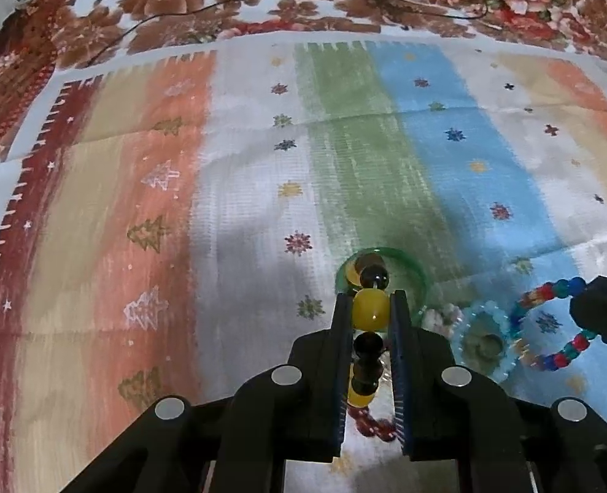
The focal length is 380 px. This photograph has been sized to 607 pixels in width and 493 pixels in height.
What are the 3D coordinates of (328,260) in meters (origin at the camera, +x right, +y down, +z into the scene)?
(0.020, 0.011, 0.307)

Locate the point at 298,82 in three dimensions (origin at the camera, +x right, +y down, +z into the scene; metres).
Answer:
(-0.011, -0.207, 0.448)

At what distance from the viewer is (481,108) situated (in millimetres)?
421

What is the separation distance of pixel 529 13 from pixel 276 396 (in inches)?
36.70

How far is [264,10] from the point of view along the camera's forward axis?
1.898 feet

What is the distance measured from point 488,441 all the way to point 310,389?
38 millimetres

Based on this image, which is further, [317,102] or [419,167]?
[317,102]

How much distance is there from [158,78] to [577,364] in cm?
58.7

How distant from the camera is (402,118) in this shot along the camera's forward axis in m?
0.41

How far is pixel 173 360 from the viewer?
260 millimetres

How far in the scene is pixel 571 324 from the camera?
25.9 cm

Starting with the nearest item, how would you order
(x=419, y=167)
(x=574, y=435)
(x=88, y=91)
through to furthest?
(x=574, y=435), (x=419, y=167), (x=88, y=91)

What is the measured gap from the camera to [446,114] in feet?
1.35

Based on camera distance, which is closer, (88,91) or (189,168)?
(189,168)

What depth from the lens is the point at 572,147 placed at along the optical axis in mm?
374

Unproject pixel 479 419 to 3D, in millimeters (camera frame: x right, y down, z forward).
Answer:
(32, 34, 61)

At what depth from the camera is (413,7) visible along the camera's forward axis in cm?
60.0

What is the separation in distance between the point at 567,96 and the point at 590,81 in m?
0.13

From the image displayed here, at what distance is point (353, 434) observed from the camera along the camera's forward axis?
230 millimetres

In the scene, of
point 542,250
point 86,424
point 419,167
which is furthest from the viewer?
point 419,167

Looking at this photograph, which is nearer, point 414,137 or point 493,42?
point 414,137

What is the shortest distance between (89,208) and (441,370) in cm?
37.1

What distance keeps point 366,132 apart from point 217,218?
0.607 ft
